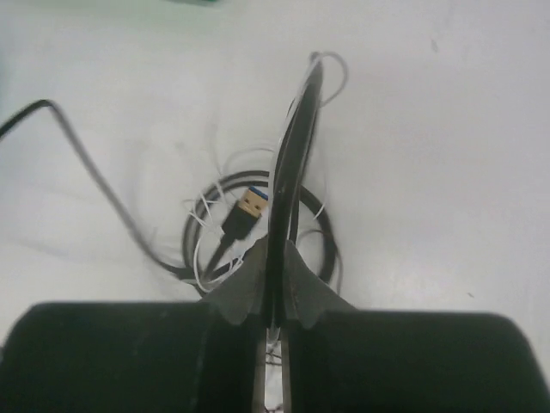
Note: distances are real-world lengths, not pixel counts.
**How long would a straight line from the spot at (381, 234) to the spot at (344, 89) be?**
about 152 millimetres

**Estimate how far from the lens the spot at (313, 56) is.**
about 356 millimetres

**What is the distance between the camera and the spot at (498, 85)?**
about 316 millimetres

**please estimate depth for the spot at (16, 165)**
about 411 millimetres

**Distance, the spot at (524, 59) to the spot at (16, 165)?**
about 572 millimetres

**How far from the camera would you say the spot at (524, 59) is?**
about 315 millimetres

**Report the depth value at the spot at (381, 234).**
about 317 millimetres

